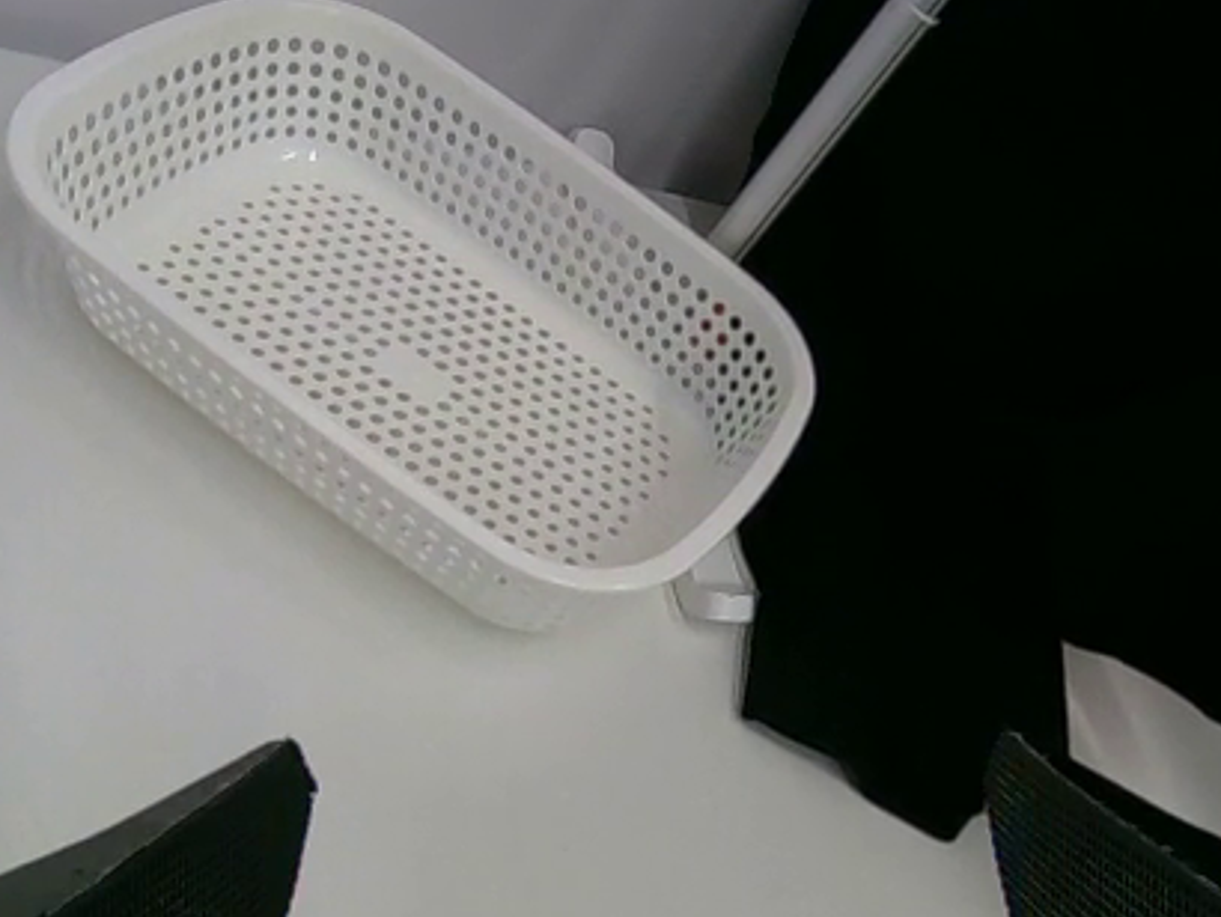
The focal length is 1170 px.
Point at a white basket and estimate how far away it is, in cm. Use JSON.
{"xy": [445, 323], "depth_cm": 61.8}
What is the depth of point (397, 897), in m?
0.461
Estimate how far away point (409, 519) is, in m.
0.479
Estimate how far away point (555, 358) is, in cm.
63.7
